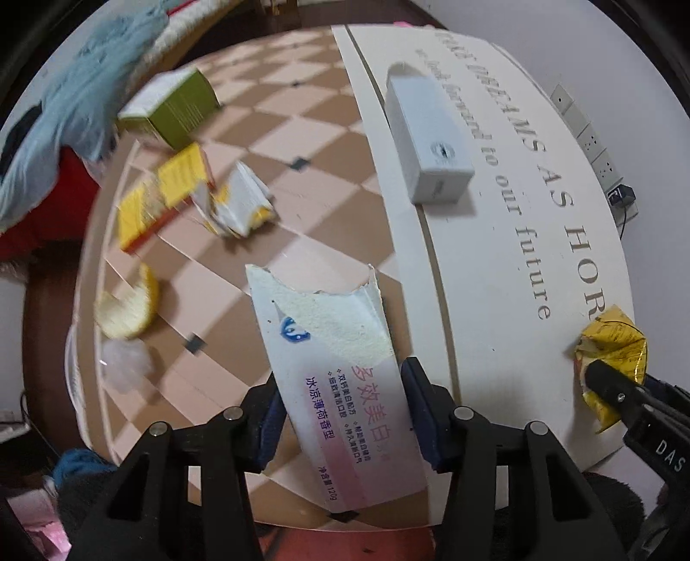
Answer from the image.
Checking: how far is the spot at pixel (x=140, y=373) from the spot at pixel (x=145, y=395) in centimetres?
1.8
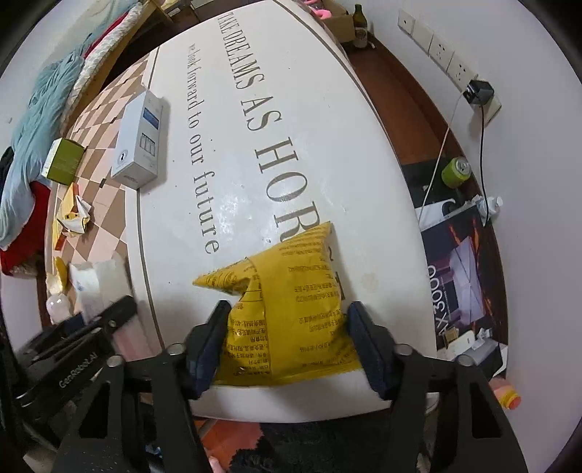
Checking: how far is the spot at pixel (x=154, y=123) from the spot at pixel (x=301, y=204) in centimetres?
18.6
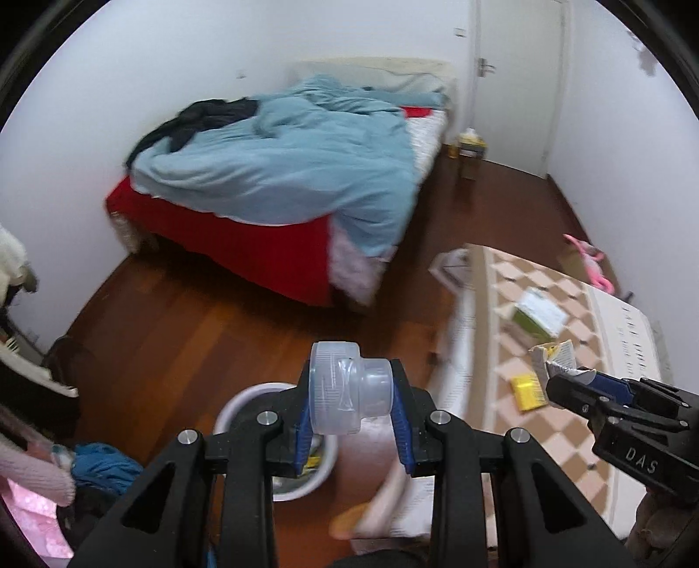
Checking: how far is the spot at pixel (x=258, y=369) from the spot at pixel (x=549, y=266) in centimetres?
151.8
